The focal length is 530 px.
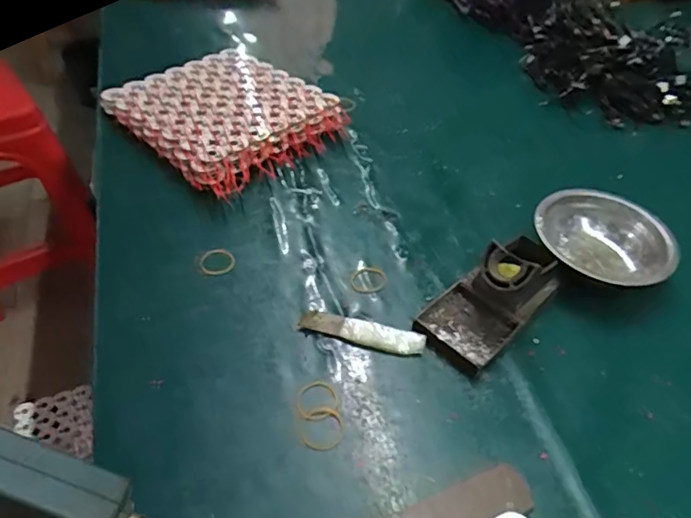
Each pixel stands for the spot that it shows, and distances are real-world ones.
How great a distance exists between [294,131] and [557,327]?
35.4 centimetres

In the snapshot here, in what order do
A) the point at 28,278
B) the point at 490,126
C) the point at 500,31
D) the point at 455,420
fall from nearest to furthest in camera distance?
the point at 455,420
the point at 490,126
the point at 500,31
the point at 28,278

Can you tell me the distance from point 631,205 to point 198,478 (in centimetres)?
46.6

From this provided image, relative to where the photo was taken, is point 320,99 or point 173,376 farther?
point 320,99

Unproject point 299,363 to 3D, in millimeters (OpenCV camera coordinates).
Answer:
(-38, 85, 427)

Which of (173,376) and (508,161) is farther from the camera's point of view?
(508,161)

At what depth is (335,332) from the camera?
1.463 feet

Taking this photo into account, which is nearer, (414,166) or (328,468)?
(328,468)

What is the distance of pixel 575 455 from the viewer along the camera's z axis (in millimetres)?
390

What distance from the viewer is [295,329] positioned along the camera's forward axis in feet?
1.469

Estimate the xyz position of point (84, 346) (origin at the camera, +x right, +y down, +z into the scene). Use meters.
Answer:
(-0.612, 0.205, 1.237)

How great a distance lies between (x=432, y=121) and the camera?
68.6 centimetres

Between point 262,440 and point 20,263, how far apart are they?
0.945 m

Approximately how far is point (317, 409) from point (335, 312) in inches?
3.71

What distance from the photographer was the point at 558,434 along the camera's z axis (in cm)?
39.9

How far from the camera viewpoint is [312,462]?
0.375 meters

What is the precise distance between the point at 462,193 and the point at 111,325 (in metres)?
0.385

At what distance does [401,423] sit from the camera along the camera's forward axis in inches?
15.66

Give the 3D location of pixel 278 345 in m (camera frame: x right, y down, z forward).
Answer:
(-0.055, 0.071, 0.434)

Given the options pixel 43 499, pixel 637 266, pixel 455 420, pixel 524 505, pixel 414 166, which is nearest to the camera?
pixel 43 499

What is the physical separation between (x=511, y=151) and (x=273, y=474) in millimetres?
482

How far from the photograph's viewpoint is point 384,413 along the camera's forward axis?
0.402 m

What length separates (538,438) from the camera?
397 mm
